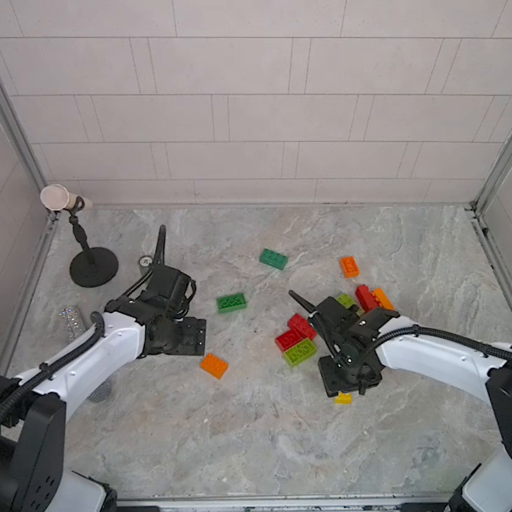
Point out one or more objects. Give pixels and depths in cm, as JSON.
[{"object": "dark green lego brick", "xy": [269, 257], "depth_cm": 108.2}, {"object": "small orange lego brick", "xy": [350, 269], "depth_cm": 105.8}, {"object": "black microphone stand", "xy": [91, 267], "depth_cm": 105.7}]
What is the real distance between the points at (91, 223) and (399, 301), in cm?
78.3
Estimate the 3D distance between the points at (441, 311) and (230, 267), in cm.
48.9
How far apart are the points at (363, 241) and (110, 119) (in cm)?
68.1
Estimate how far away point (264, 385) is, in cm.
90.1
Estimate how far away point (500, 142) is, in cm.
109.1
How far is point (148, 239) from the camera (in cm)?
115.2
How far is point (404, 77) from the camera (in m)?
0.97
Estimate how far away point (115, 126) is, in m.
1.06
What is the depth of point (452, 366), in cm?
53.7
